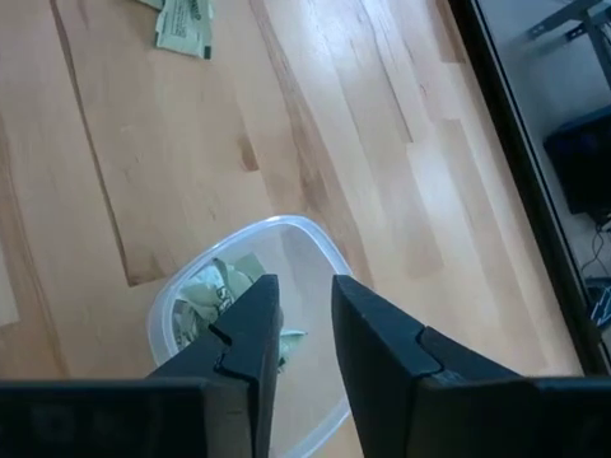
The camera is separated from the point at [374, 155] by 12 in.
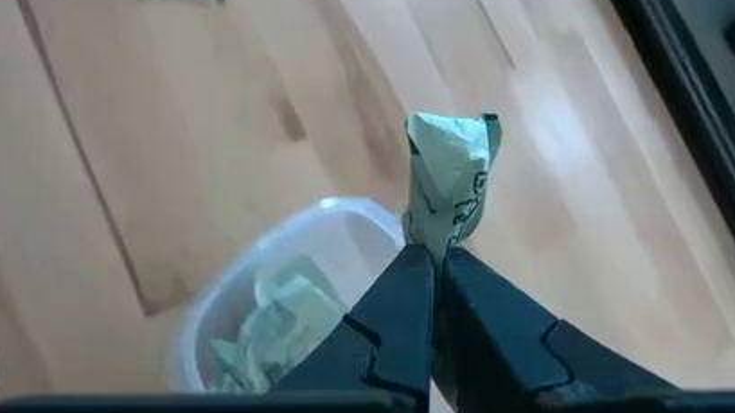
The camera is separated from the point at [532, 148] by 13 in.
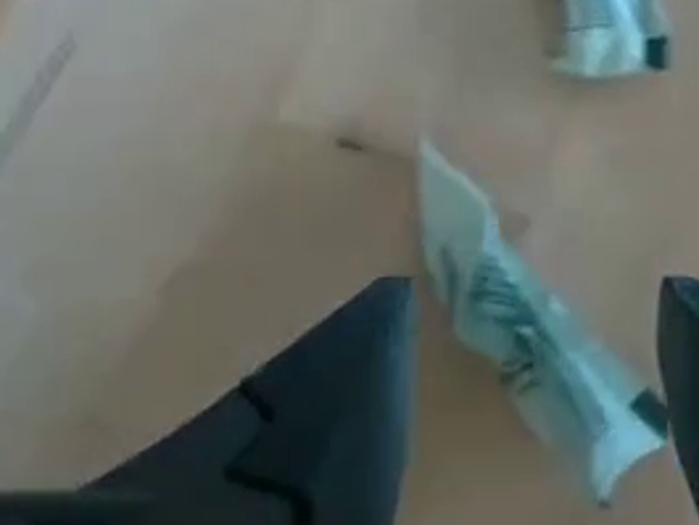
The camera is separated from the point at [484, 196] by 5 in.
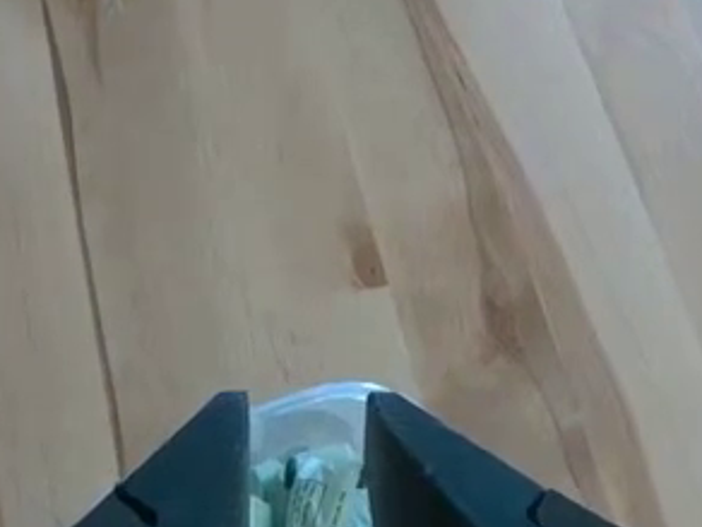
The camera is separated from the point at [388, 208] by 10 in.
